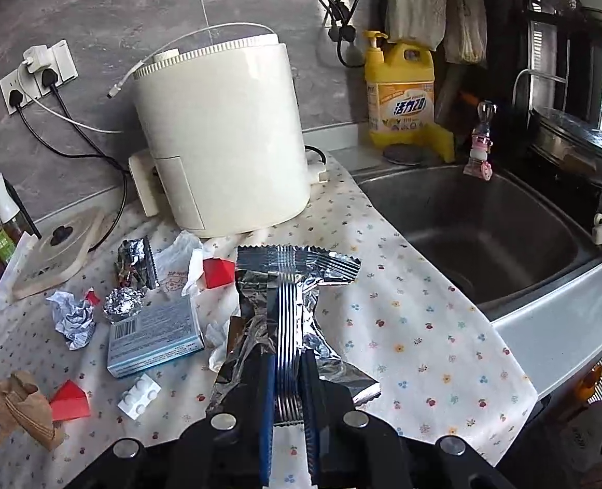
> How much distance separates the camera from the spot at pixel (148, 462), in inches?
2.4 in
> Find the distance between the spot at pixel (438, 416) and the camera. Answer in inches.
8.1 in
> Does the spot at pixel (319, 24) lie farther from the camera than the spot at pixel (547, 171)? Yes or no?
yes
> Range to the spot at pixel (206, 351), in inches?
11.4 in
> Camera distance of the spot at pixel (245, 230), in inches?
16.9 in
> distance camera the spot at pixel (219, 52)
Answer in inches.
11.4 in
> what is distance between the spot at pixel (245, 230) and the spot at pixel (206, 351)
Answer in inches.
7.4 in
